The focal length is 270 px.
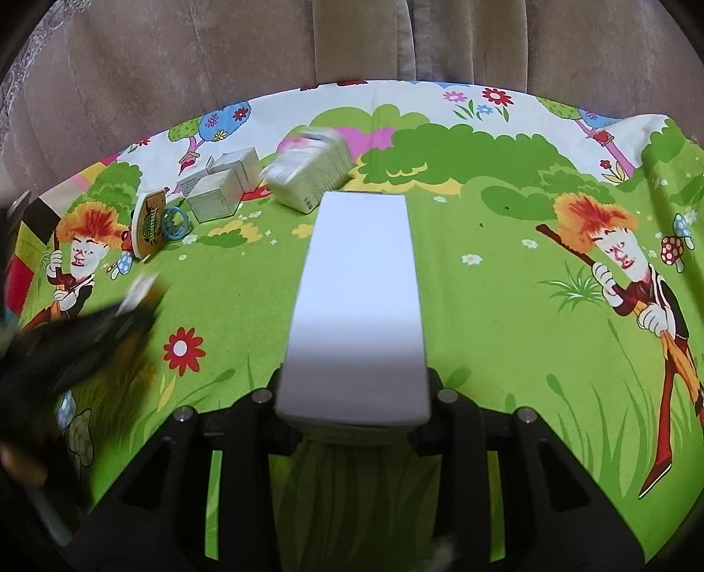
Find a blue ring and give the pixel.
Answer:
[175, 223]

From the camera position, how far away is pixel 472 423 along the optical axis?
65 mm

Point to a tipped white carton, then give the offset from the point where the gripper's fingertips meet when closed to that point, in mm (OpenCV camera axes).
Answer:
(307, 175), offset (-39, -114, 72)

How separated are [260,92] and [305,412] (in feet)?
1.372

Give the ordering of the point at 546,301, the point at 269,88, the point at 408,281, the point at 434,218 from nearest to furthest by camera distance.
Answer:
the point at 408,281 < the point at 546,301 < the point at 434,218 < the point at 269,88

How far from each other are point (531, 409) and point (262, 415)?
0.086m

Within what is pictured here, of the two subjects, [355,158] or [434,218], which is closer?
[434,218]

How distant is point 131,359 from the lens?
14.1 centimetres

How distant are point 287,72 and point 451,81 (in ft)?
0.755

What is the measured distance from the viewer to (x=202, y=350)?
0.142 m

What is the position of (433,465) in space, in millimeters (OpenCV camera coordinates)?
(32, 79, 88)

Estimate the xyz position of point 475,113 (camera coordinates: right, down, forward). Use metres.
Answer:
(0.149, -0.200, 0.270)

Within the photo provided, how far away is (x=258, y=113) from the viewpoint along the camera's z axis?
1.055ft

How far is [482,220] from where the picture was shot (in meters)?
0.183

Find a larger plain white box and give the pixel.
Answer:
[357,303]

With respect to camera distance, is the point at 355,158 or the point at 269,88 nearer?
the point at 355,158

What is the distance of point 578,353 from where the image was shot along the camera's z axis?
10.5 centimetres

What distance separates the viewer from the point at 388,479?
0.088m

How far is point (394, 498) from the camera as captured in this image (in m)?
0.081
